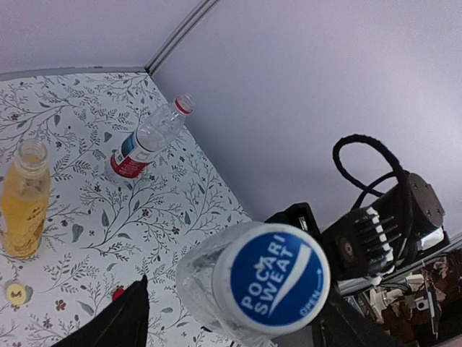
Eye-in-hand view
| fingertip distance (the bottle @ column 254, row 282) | 45 mm |
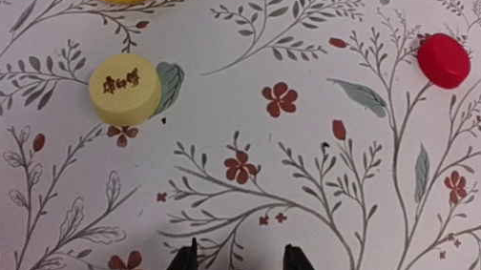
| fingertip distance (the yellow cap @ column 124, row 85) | 79 mm |
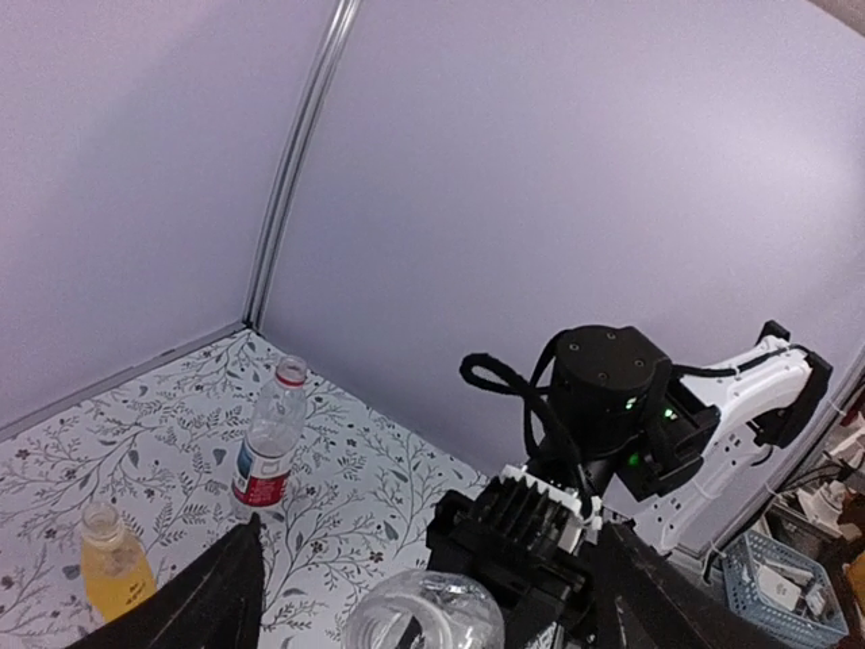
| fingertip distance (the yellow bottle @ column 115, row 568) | 272 mm |
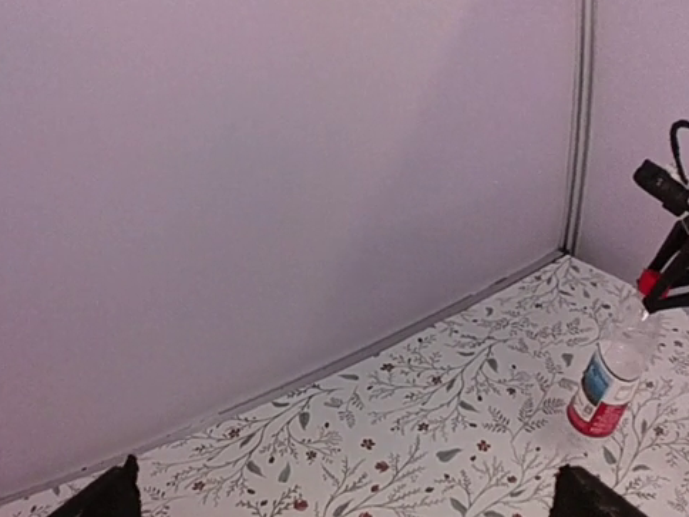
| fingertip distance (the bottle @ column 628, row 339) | 430 mm |
